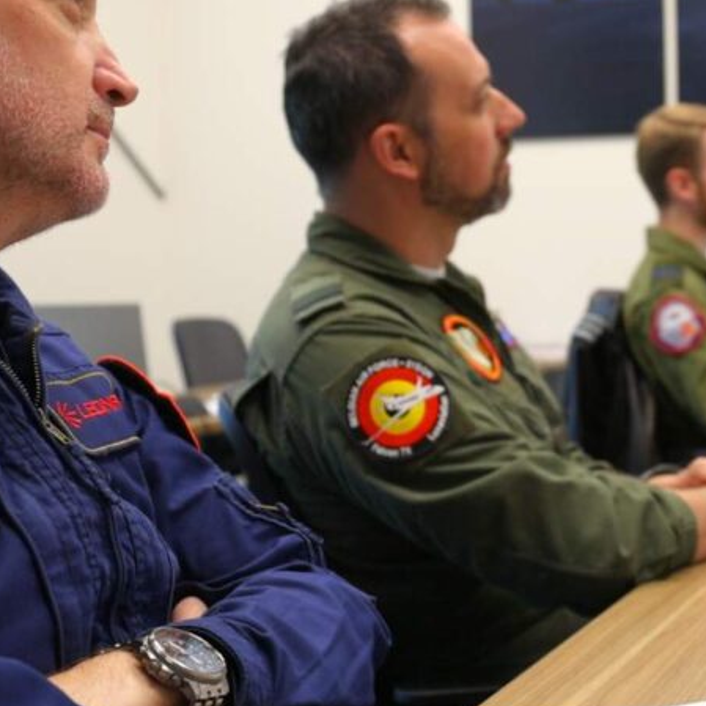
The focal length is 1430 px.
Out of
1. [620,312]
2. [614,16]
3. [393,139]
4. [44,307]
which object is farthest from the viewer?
[614,16]

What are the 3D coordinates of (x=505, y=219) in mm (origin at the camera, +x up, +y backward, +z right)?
(508, -5447, 579)

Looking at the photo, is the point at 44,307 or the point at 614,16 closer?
the point at 44,307

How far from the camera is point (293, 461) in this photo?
173cm

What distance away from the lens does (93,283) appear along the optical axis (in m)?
5.17

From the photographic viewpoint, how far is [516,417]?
6.16 feet

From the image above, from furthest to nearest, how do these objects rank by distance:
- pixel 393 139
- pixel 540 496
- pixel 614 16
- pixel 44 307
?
1. pixel 614 16
2. pixel 44 307
3. pixel 393 139
4. pixel 540 496

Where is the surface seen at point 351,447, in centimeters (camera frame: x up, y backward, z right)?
(-11, -164, 0)

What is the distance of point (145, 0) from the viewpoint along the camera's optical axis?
5.67 m

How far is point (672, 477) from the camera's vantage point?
6.27ft

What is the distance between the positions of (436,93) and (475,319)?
1.07ft

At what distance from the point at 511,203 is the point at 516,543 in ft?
12.8

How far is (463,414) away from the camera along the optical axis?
1.65 metres

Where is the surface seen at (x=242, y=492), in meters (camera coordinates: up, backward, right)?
(-0.13, -1.33, -0.10)

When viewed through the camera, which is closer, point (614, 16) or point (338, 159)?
point (338, 159)

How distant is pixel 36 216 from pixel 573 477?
770 millimetres

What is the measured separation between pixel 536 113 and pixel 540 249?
0.51m

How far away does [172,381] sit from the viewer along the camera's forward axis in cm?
566

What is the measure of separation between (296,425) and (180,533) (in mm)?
467

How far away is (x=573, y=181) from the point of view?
5374 mm

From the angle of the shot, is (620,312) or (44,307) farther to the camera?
(44,307)

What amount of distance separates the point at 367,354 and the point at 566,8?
398 cm

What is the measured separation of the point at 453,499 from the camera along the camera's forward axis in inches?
63.8
